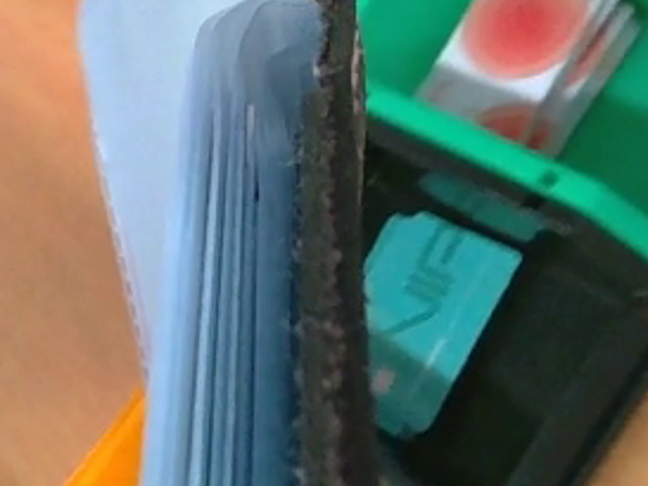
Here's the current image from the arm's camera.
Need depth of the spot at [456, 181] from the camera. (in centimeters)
Approximately 36.2 centimetres
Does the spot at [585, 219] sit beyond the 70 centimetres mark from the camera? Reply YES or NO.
NO
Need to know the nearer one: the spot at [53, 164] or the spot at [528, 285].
The spot at [528, 285]
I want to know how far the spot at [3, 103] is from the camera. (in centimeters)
Approximately 62.3 centimetres
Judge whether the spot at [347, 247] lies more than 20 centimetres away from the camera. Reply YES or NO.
NO
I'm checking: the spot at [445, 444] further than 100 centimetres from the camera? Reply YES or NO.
NO
